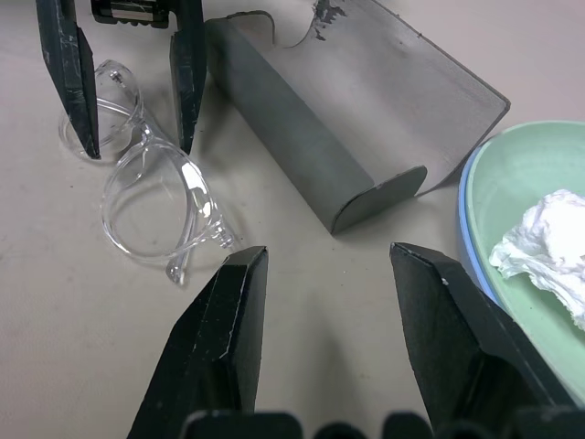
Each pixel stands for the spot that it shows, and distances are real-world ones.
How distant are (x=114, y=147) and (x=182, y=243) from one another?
65 millimetres

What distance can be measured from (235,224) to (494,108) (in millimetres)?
136

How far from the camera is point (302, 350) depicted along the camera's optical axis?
0.449ft

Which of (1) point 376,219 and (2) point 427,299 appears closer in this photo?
(2) point 427,299

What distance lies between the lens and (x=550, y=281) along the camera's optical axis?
0.431ft

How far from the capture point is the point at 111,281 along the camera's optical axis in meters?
0.143

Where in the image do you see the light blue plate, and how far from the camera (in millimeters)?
(465,227), 145 millimeters

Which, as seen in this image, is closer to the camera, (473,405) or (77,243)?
(473,405)

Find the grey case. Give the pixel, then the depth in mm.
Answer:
[348,118], 220 mm

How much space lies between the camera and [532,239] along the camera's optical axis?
0.139 metres

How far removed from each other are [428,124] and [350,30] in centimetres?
8.5

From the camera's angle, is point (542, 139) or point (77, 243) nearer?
point (77, 243)

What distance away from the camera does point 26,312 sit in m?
0.130

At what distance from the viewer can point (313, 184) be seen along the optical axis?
15.8 cm

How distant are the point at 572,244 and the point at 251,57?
6.46 inches

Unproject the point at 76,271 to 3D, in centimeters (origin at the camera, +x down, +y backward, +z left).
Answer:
(2.1, -14.3, 8.4)

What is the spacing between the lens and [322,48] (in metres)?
0.248

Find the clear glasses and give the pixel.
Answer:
(159,206)

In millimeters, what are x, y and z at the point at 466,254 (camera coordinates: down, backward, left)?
(14, -142, -71)

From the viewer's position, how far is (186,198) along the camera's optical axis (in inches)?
6.66
